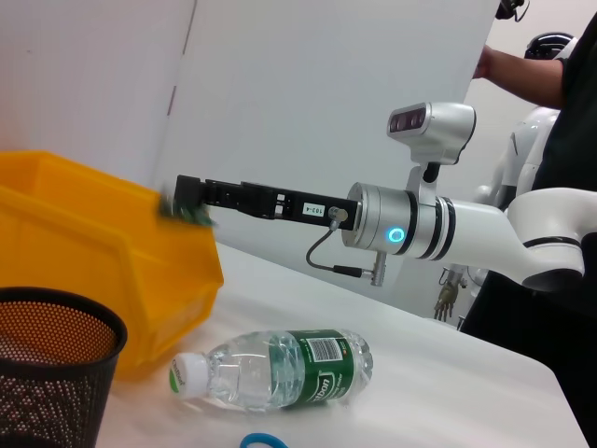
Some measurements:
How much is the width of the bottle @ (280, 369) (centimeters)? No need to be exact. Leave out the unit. 6
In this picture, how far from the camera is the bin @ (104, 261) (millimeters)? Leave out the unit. 409
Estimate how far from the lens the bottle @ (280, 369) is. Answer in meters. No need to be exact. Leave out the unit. 0.44
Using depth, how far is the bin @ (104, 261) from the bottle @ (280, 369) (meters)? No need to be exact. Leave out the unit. 0.15
